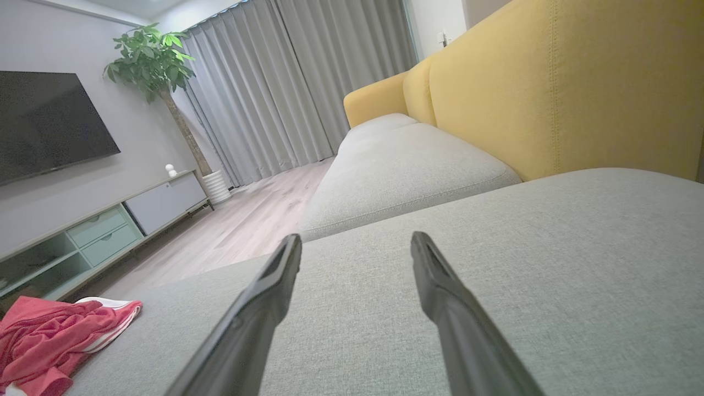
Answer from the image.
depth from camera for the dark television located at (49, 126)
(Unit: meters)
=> Approx. 1.87 meters
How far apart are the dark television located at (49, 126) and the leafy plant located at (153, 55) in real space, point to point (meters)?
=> Approx. 1.22 meters
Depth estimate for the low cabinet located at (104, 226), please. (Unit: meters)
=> Approx. 1.86 meters
